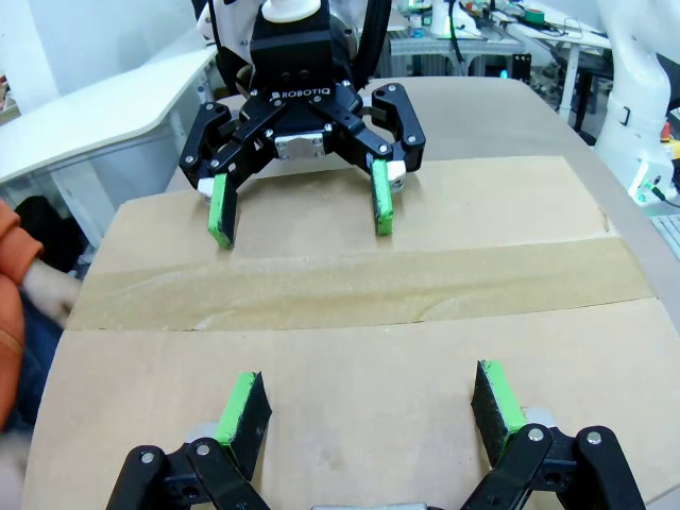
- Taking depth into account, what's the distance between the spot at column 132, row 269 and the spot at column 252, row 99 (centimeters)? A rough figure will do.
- That's roughly 13 centimeters.
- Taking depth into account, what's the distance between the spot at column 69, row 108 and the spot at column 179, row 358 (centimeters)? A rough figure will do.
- That's roughly 116 centimeters.
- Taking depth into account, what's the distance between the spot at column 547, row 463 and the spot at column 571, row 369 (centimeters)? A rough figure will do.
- That's roughly 7 centimeters.
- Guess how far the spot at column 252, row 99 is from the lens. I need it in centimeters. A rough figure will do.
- It's 24 centimeters away.
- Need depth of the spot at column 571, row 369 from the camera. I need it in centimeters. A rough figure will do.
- Its depth is about 13 centimeters.
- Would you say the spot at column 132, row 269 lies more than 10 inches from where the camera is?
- no
